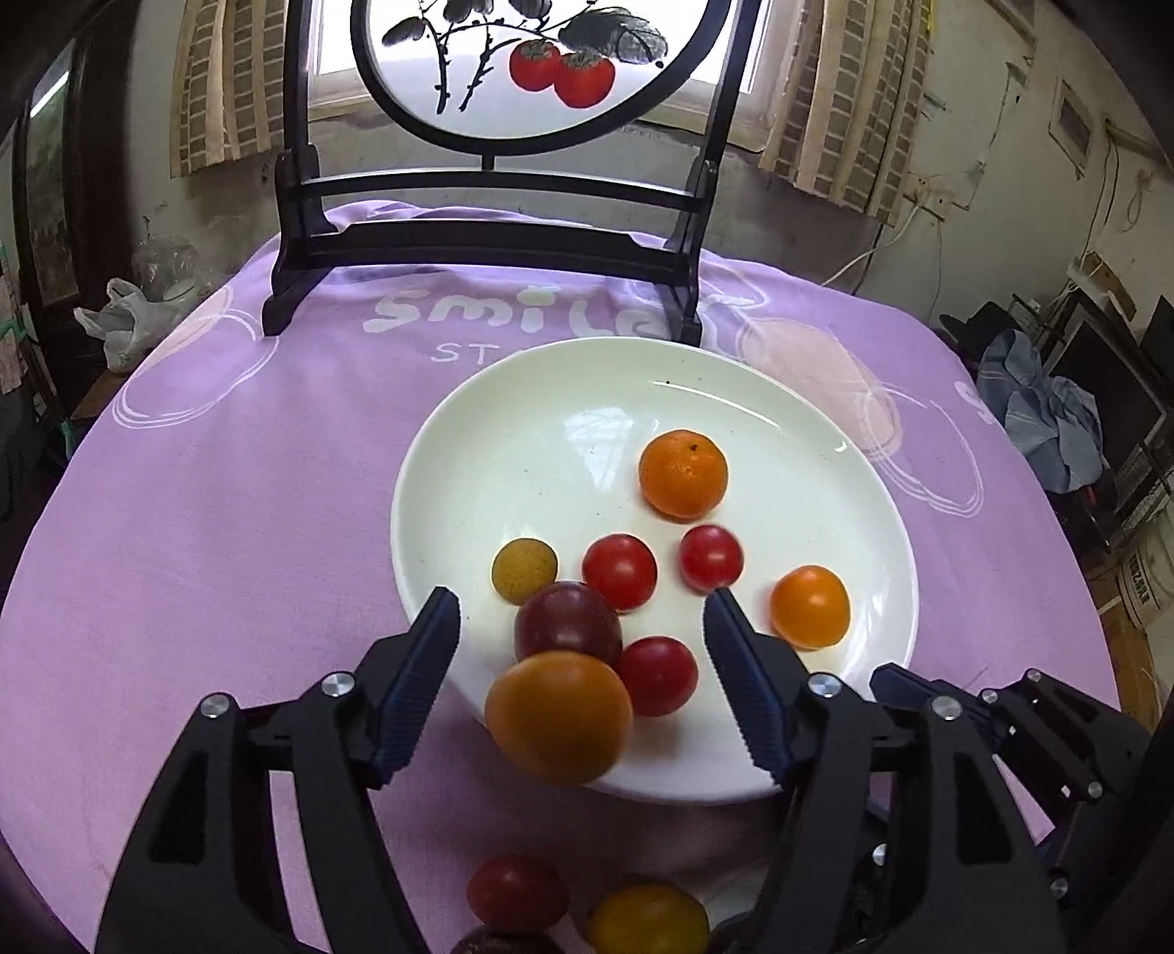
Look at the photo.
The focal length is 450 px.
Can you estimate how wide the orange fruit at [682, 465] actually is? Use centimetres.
4.4 centimetres
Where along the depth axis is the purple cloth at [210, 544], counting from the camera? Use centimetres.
16.9 centimetres
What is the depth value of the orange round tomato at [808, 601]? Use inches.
6.6 inches
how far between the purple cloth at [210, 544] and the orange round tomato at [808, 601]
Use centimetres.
28.3 centimetres
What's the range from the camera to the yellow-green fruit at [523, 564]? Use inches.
6.7 inches
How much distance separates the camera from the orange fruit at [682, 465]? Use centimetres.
20.4 centimetres
